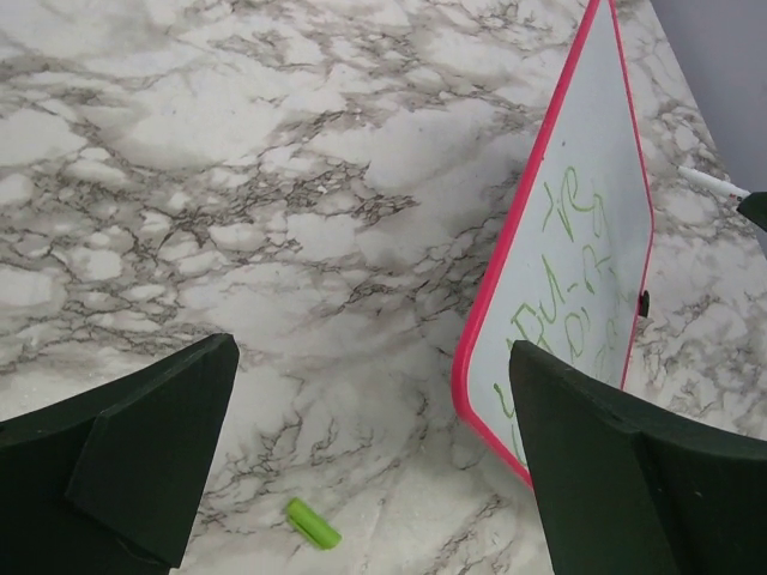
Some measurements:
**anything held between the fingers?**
no, nothing between them

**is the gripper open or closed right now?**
The gripper is open, with a wide gap between its two fingers.

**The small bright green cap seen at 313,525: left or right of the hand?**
left

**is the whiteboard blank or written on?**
written on, in green

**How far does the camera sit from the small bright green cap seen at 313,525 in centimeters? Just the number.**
30.8

